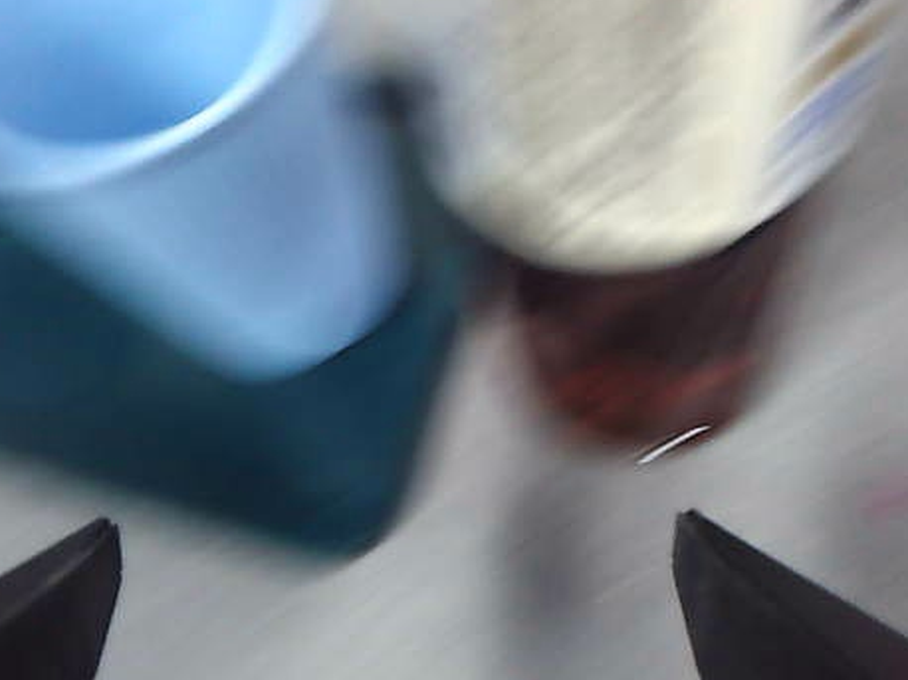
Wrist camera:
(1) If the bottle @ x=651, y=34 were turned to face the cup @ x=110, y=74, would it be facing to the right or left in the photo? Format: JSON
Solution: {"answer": "left"}
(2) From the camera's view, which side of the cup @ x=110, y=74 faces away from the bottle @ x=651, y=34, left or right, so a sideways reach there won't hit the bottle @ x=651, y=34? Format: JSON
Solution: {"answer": "left"}
